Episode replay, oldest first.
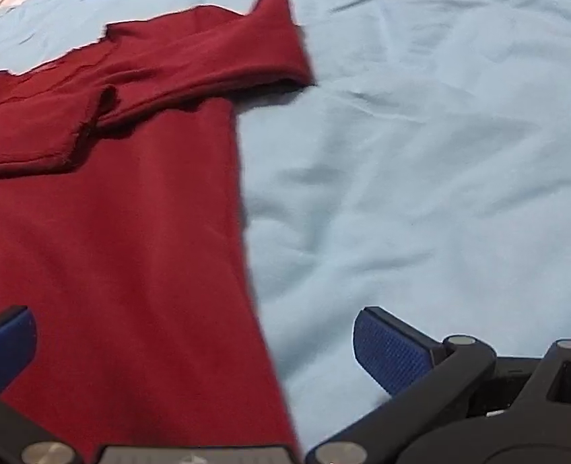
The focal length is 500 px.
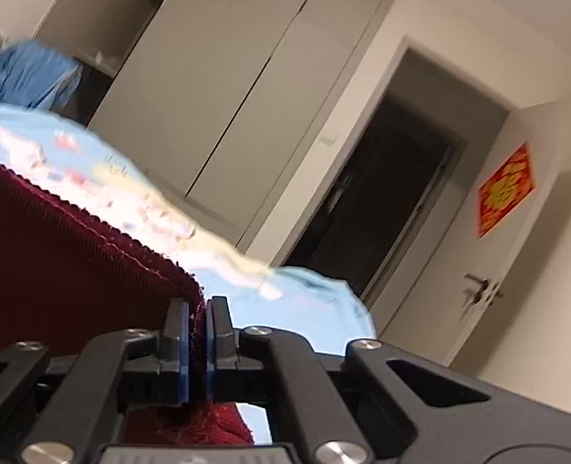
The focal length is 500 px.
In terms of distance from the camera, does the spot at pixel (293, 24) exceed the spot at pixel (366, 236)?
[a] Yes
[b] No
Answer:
[b]
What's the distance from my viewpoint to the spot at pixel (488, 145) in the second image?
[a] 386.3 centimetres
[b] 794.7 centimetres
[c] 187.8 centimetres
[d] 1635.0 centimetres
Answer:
[a]
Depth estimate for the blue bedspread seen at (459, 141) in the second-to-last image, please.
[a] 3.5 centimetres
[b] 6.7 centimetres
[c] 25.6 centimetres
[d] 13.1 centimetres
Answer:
[c]
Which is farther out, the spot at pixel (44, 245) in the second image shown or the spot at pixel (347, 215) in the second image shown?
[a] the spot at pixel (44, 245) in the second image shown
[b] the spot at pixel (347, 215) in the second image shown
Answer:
[b]
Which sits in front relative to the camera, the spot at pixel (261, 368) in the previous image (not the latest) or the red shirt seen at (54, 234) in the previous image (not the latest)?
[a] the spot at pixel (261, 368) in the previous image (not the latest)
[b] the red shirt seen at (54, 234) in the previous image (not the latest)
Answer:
[a]
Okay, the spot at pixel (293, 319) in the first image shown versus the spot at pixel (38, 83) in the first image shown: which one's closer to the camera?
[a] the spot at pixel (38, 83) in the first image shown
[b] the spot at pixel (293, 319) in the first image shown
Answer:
[b]
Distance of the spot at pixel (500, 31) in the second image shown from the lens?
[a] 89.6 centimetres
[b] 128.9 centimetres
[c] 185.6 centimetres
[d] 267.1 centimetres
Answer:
[d]
